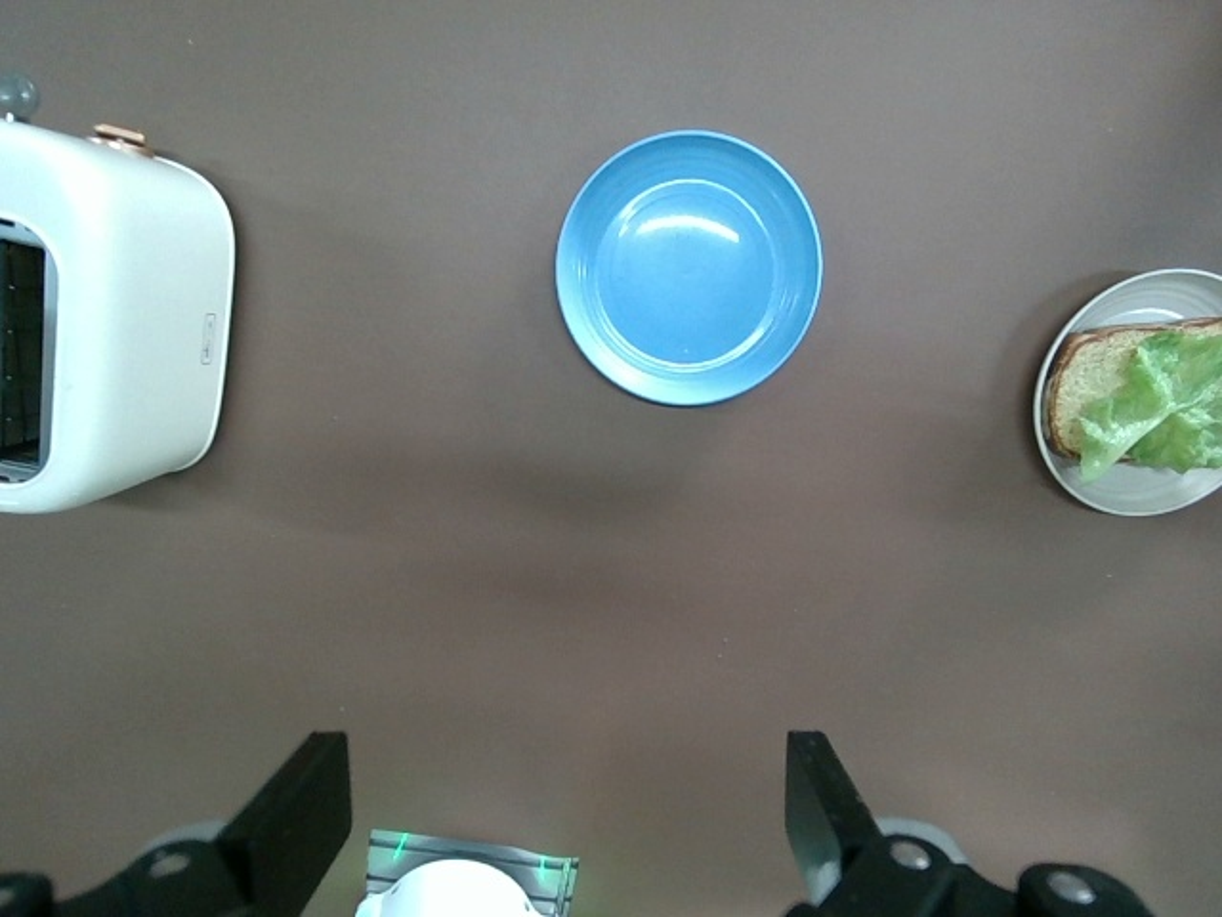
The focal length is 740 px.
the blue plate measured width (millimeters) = 199
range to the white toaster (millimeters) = 421
